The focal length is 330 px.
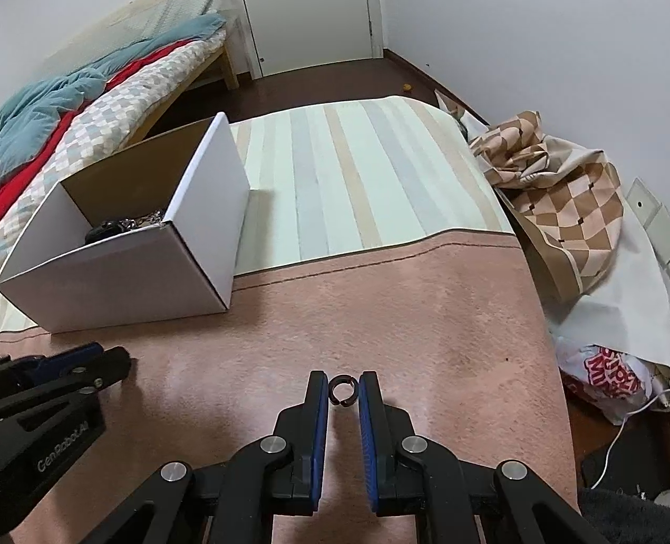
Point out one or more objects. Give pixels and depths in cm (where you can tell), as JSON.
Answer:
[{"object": "striped sheet", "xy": [356, 177], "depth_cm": 24.0}, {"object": "checked cloth", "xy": [555, 187], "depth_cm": 52.5}, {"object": "box", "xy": [123, 277], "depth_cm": 14.5}, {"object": "plastic bag", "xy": [608, 377], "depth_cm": 34.7}, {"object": "thin dark open ring", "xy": [331, 391]}]

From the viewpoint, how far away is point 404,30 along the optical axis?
1484 mm

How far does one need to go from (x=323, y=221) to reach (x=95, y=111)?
2.582 ft

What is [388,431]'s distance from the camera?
79 millimetres

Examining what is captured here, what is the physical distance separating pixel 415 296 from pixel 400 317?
1.5 cm

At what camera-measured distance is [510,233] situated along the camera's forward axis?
0.195 metres

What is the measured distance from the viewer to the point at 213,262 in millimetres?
163

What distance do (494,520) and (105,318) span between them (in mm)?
225

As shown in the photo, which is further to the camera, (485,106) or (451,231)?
(485,106)

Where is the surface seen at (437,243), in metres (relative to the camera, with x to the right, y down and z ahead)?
(0.061, -0.018, 0.189)

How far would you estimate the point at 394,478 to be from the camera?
0.209ft

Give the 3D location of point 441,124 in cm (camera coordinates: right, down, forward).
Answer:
(9.8, -14.0, 27.1)

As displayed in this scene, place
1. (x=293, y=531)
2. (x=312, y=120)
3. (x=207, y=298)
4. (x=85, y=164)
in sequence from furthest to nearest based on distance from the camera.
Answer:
(x=85, y=164) > (x=312, y=120) > (x=207, y=298) > (x=293, y=531)

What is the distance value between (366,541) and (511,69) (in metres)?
1.137

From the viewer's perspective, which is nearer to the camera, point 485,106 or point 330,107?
point 330,107

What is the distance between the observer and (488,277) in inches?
6.68

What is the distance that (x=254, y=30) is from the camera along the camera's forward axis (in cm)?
166.2

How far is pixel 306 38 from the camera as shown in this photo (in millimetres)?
1775
